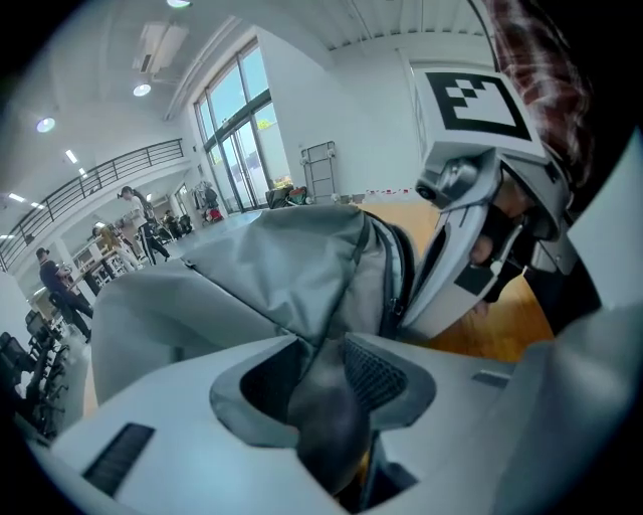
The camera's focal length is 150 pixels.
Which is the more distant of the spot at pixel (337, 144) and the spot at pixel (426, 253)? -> The spot at pixel (337, 144).
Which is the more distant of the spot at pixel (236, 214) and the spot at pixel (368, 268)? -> The spot at pixel (236, 214).
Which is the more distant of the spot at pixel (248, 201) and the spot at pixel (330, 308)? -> The spot at pixel (248, 201).
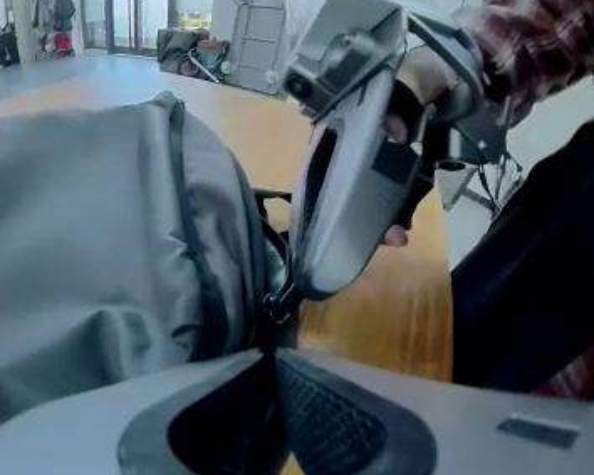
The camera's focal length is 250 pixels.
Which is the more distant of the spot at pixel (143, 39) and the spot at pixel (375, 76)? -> The spot at pixel (143, 39).
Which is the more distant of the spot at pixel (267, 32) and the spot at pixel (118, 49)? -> The spot at pixel (118, 49).
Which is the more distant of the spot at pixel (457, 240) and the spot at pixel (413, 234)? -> The spot at pixel (457, 240).
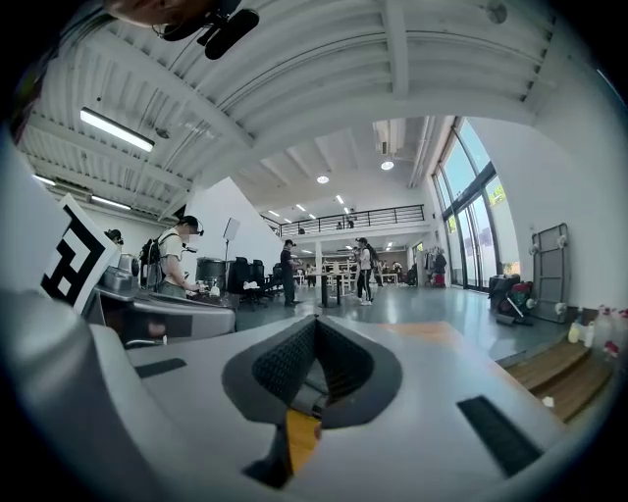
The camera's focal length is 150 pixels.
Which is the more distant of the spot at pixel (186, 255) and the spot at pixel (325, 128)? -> The spot at pixel (186, 255).
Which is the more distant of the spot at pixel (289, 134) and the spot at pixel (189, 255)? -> The spot at pixel (189, 255).
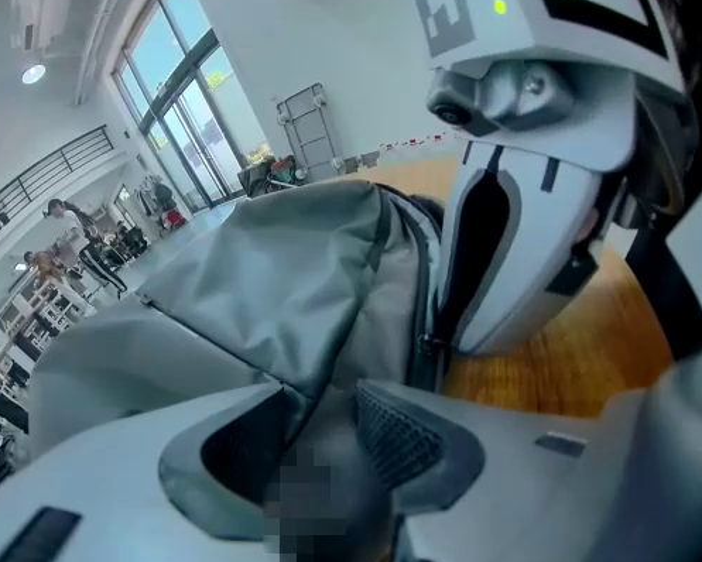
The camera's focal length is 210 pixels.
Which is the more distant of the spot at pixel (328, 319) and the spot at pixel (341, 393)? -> The spot at pixel (328, 319).
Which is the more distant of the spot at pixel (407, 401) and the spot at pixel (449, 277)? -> The spot at pixel (449, 277).
